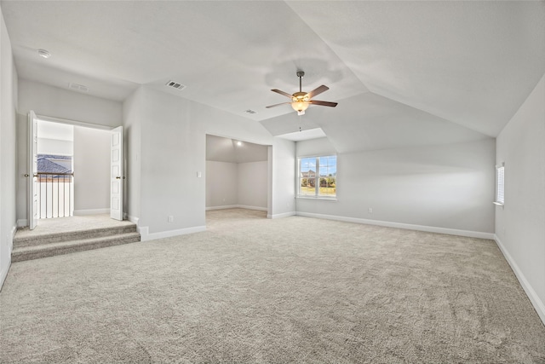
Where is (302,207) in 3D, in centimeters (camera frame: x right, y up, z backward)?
(107, -90, -841)

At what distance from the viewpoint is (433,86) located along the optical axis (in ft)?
10.5

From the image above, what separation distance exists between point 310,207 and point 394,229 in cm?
284

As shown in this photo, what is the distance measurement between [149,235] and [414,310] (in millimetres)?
4579

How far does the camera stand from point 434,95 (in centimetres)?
352

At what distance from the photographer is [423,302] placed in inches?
95.0

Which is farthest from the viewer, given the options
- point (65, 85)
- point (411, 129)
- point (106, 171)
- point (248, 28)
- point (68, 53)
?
point (106, 171)

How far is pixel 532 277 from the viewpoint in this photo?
98.5 inches

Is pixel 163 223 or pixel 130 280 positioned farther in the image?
pixel 163 223

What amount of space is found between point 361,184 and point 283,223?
2546mm

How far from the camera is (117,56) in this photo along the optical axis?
11.7 feet

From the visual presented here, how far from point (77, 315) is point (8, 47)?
11.6 ft

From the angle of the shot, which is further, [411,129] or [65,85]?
[411,129]

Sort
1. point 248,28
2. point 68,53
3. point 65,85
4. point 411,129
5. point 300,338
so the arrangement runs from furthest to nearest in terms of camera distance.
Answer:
point 411,129 > point 65,85 > point 68,53 > point 248,28 > point 300,338

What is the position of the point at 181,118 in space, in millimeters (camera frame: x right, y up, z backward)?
(-2023, 1425, -5309)

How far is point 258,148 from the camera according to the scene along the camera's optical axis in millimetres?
9438

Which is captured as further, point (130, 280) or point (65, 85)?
point (65, 85)

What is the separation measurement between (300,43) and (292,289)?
9.98 feet

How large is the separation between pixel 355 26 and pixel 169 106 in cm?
406

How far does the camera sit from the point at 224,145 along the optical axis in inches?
373

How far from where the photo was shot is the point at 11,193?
3.59 meters

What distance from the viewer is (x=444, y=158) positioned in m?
5.61

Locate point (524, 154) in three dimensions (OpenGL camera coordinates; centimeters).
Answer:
(304, 33, -287)
